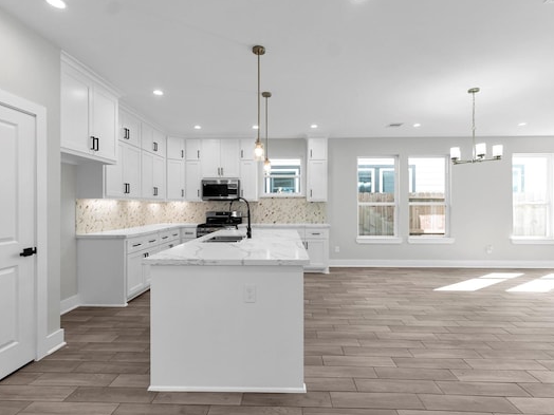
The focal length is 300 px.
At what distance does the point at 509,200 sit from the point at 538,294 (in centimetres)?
244

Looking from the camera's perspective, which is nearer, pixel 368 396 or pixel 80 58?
pixel 368 396

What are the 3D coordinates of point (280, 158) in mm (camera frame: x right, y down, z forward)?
(77, -1007, 6262)

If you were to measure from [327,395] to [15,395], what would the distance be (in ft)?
6.76

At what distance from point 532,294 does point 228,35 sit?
5.11m

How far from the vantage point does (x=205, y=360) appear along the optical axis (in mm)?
2054

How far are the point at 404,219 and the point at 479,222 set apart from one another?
1.48m

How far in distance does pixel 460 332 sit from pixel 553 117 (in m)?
4.11

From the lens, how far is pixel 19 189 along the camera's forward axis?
2298 mm

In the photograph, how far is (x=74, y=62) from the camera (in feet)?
9.48

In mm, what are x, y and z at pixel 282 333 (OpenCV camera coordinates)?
(39, 837, 2037)

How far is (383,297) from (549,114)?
3844 mm

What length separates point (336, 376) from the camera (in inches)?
88.2

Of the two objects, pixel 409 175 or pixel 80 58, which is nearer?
pixel 80 58

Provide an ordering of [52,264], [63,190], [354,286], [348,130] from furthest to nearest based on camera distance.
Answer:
1. [348,130]
2. [354,286]
3. [63,190]
4. [52,264]

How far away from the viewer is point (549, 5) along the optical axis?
82.6 inches

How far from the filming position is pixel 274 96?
3.83 metres

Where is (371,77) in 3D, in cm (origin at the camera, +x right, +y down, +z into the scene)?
(103, -142, 329)

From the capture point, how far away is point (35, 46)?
96.1 inches

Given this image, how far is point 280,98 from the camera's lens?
3.91 m

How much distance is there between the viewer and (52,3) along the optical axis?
6.88 feet

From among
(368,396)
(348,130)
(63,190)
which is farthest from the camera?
(348,130)

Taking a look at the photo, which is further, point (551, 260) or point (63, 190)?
point (551, 260)
